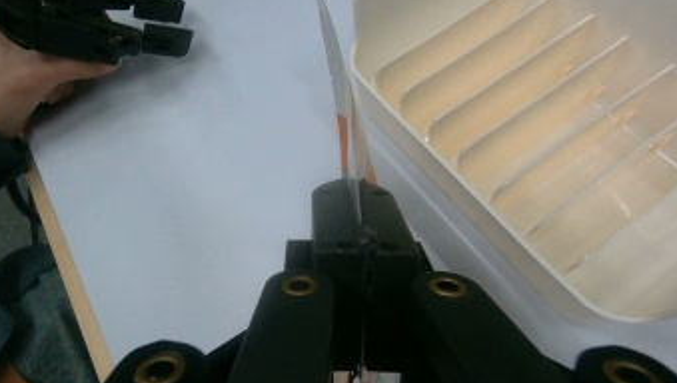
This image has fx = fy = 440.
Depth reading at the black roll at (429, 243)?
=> I don't see the black roll anywhere in the frame.
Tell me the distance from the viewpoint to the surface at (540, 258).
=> Approximately 224 mm.
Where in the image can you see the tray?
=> (522, 128)
